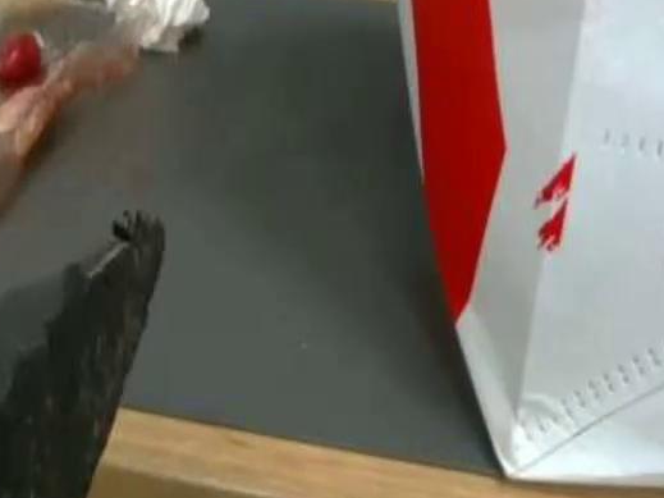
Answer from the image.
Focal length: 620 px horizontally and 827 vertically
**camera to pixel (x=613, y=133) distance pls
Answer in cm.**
18 cm or so.

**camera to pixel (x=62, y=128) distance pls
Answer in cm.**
36 cm or so.

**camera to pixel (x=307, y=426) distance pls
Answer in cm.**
23 cm or so.

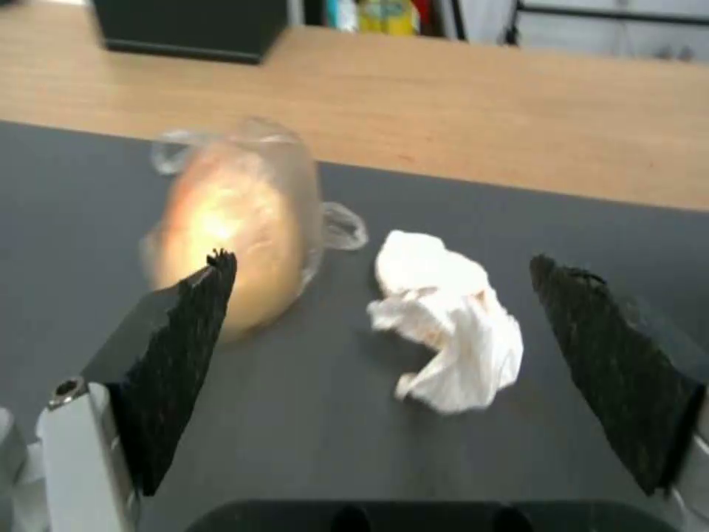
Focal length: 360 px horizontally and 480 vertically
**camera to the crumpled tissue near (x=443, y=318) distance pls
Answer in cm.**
15 cm or so.

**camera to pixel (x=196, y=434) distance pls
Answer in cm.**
16 cm or so.

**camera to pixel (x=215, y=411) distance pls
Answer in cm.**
17 cm or so.

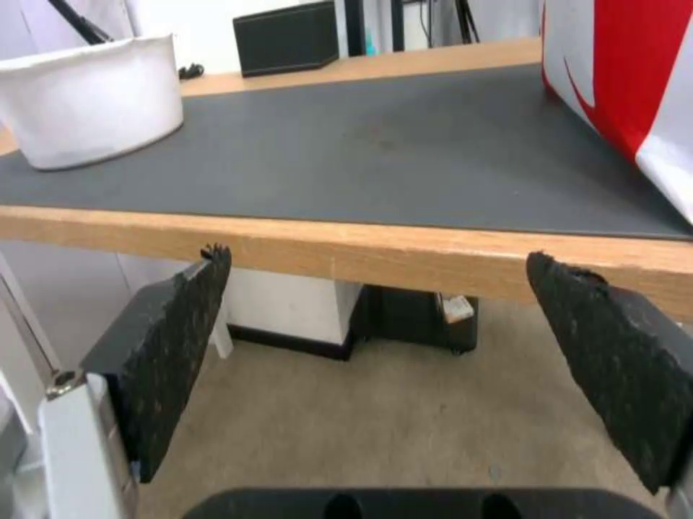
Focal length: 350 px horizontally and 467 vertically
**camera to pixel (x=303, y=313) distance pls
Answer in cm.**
126 cm or so.

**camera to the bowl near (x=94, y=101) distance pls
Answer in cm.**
39 cm or so.

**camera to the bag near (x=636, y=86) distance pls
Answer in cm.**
19 cm or so.

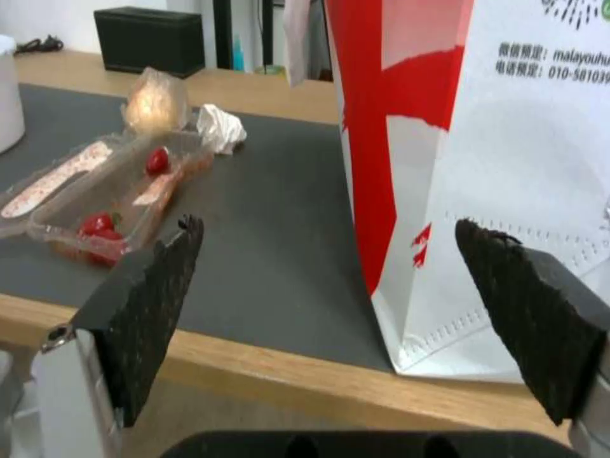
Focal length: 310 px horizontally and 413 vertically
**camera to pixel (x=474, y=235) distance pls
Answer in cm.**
11 cm or so.

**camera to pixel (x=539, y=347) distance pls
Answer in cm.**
9 cm or so.

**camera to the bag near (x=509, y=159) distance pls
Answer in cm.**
17 cm or so.

